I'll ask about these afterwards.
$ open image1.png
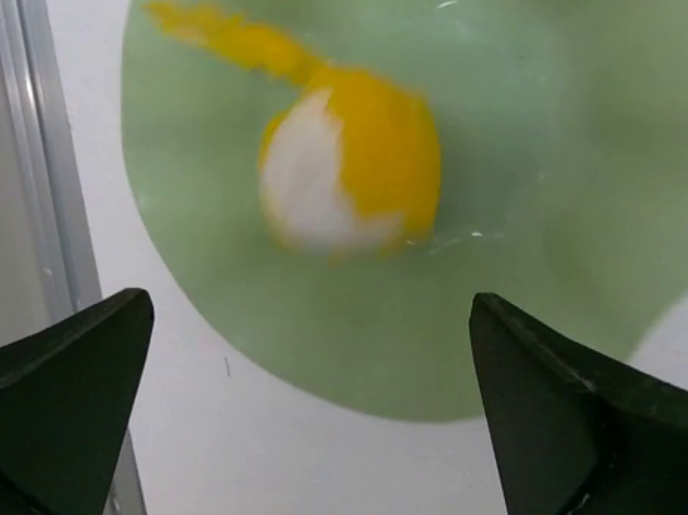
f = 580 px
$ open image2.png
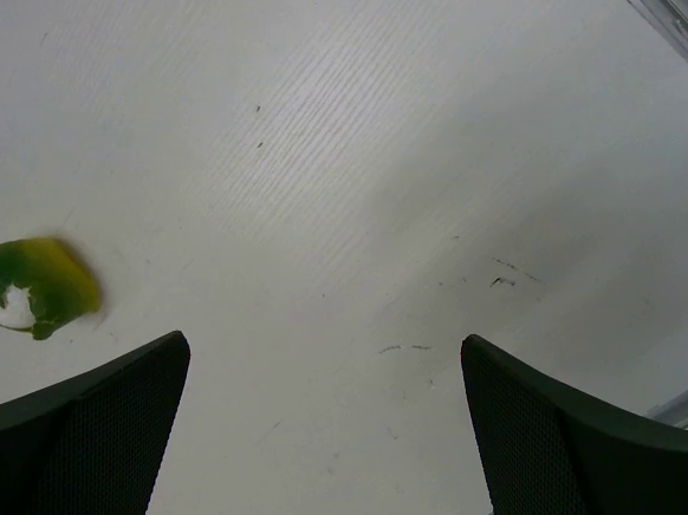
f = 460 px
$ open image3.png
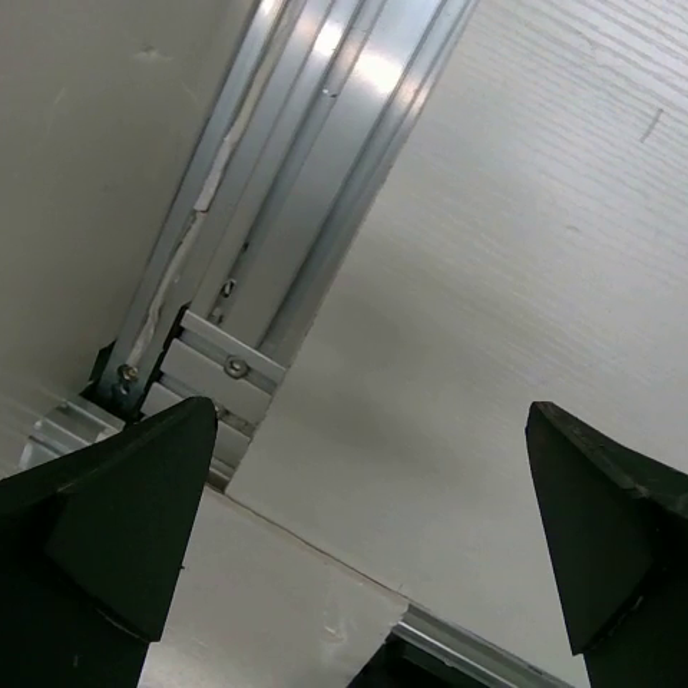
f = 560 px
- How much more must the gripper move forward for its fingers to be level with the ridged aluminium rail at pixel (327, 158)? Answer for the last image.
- ~14 centimetres
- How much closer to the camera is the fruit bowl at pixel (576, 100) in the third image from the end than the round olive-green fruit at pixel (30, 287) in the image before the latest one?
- 9 centimetres
